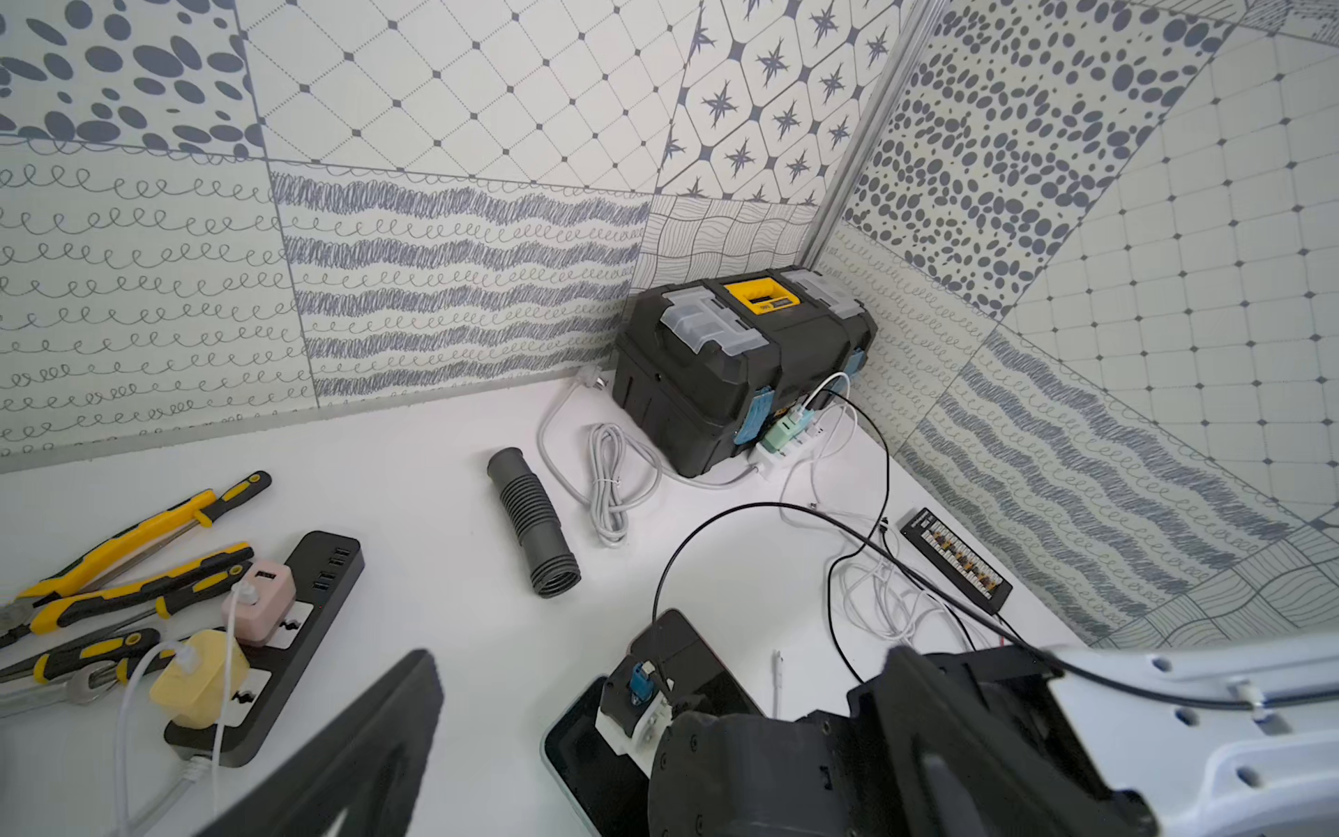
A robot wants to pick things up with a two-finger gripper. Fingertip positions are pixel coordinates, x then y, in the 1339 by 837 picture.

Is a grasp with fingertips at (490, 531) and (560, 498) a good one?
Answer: Yes

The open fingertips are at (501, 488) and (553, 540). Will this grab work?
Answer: No

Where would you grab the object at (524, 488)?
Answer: [[494, 535], [564, 512]]

